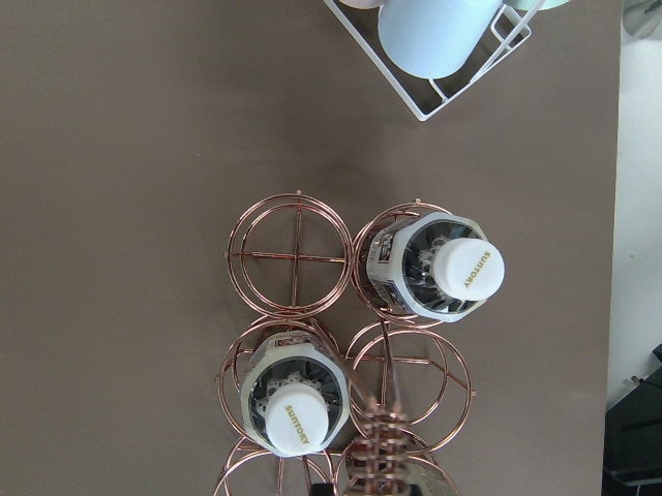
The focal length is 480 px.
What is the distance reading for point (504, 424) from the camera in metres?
0.453

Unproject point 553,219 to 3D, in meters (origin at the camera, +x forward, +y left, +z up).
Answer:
(0.460, -0.213, 0.030)

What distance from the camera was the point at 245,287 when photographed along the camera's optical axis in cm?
44.9

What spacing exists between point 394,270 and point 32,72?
387mm

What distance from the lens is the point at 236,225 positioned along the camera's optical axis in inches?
17.64

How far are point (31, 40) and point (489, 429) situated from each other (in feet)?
1.851

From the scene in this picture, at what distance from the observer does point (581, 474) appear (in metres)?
0.453

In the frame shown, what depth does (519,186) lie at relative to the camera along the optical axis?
460mm

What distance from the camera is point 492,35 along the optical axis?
0.456m

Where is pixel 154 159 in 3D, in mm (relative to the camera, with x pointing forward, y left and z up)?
(449, 165, 85)

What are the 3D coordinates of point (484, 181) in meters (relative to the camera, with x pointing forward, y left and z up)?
(0.459, -0.146, 0.066)

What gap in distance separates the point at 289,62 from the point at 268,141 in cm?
7.8

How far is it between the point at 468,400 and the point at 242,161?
12.11 inches

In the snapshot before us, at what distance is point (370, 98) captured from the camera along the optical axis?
1.501ft

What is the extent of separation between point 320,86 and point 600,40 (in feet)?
0.909

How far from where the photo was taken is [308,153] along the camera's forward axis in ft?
1.490

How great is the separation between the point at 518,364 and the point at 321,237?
222mm

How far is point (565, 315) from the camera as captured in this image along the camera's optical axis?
0.458 m
